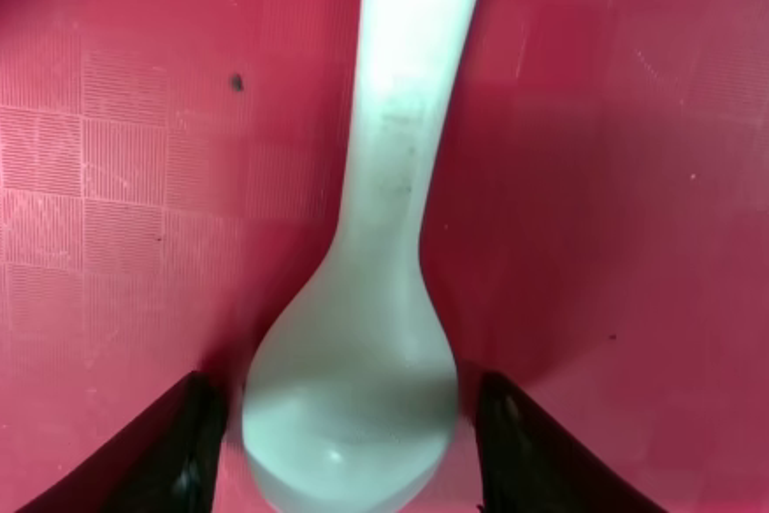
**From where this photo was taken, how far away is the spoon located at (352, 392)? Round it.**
4 in

